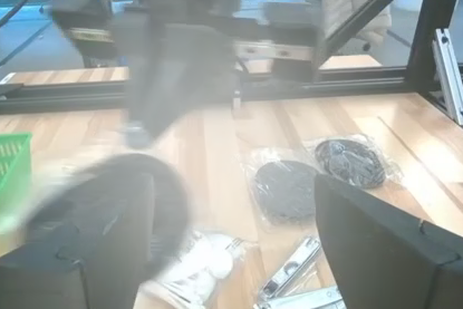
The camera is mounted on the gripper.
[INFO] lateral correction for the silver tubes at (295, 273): right by 0.07 m
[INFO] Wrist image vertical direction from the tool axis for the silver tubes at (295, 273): down
